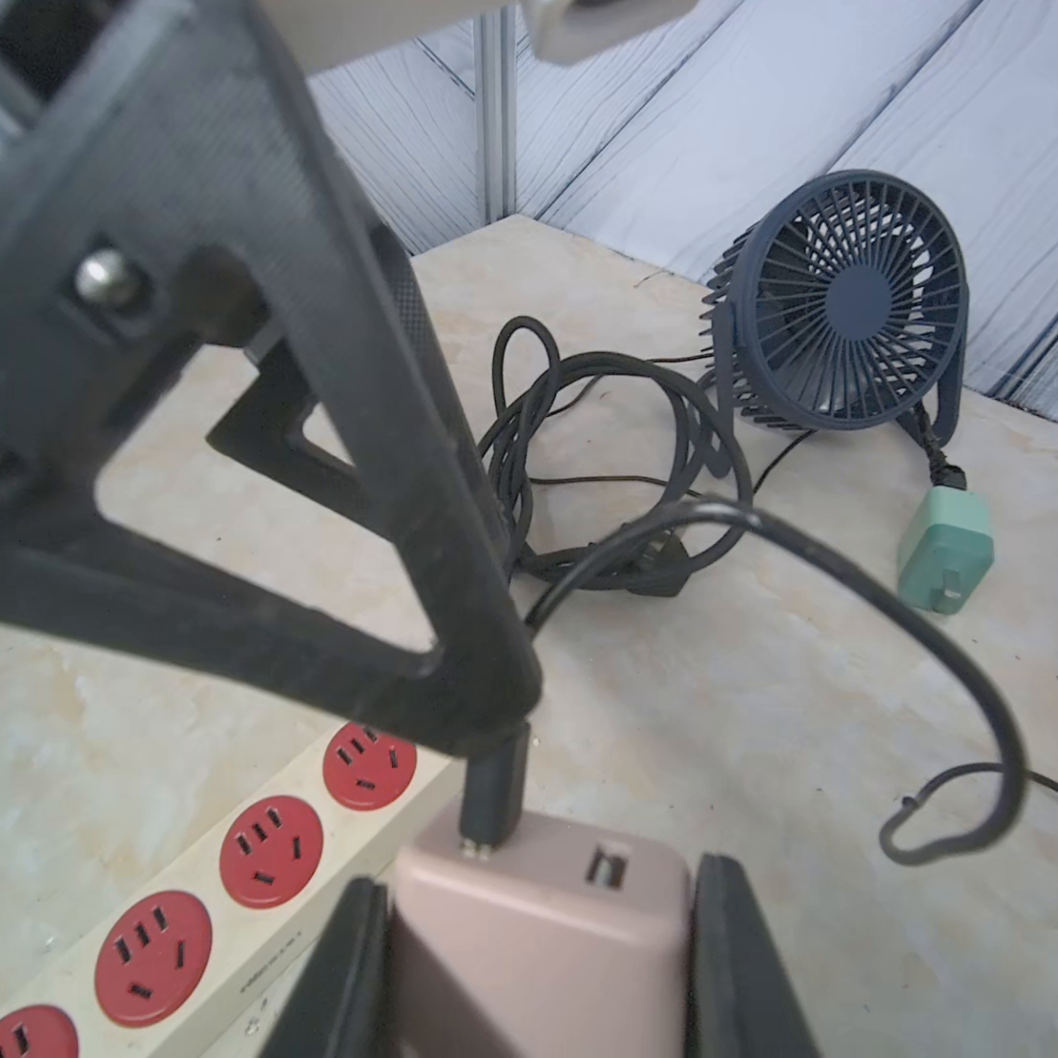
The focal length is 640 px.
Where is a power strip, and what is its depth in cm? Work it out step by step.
Location: (134, 968)
Opposite edges: (165, 869), (265, 987)
Span in pixels = √((265 − 165)² + (987 − 869)²) = 155 px
True span ≈ 5.0 cm
Depth = focal length × true span / span in pixels = 640 × 5.0 / 155 = 20.6 cm
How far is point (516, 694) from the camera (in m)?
0.085
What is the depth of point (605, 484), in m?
0.382
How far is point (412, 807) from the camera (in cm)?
24.1
